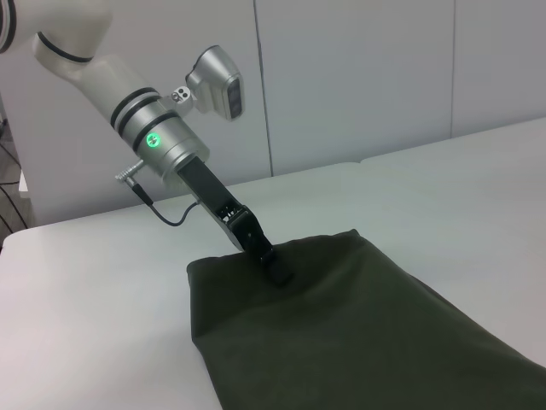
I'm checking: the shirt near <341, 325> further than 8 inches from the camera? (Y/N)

Y.

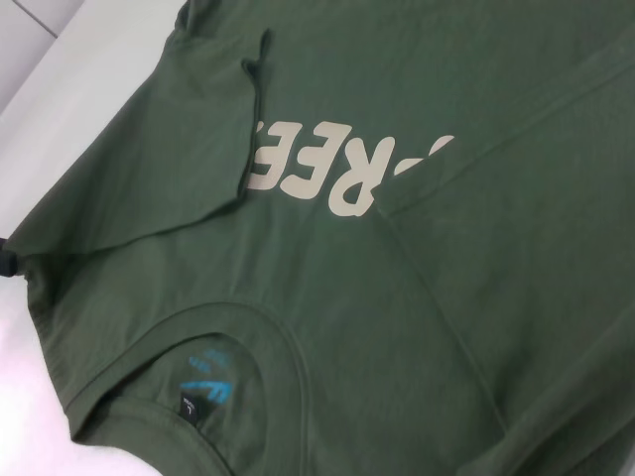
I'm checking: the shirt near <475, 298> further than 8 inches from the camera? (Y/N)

Y.

